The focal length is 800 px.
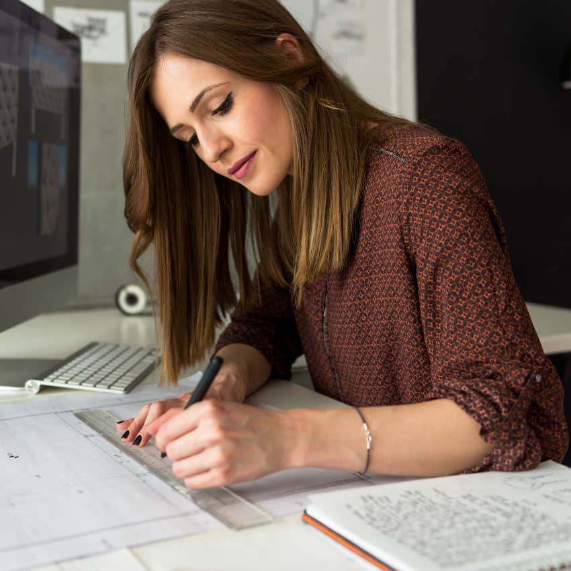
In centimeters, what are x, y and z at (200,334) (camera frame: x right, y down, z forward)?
(-14, 8, 134)

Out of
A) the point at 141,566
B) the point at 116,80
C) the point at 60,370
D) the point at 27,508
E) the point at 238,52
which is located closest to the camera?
the point at 141,566

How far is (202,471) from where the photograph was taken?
765 millimetres

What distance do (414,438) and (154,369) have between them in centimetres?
69

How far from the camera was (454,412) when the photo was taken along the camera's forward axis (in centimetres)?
84

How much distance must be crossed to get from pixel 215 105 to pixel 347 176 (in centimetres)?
21

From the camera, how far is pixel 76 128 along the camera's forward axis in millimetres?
1770

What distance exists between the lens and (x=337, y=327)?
1.21m

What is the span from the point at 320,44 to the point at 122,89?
1.92 feet

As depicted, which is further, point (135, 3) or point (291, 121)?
point (135, 3)

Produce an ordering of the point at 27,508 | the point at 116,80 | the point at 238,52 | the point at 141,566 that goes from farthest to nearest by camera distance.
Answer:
the point at 116,80 → the point at 238,52 → the point at 27,508 → the point at 141,566

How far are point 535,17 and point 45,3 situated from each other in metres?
1.50

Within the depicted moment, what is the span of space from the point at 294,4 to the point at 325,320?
1.32 meters

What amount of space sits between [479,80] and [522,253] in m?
0.58

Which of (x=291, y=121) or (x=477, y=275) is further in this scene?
(x=291, y=121)

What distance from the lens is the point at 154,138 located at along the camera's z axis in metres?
1.28

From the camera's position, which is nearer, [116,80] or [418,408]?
[418,408]

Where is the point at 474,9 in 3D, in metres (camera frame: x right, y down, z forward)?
(0.59, -0.85, 2.47)

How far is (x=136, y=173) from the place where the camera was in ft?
4.18

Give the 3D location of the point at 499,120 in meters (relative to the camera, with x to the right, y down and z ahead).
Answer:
(0.68, -0.53, 2.54)

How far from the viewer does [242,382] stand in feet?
3.85

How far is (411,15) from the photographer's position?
2414 mm

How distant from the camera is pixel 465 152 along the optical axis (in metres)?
1.00
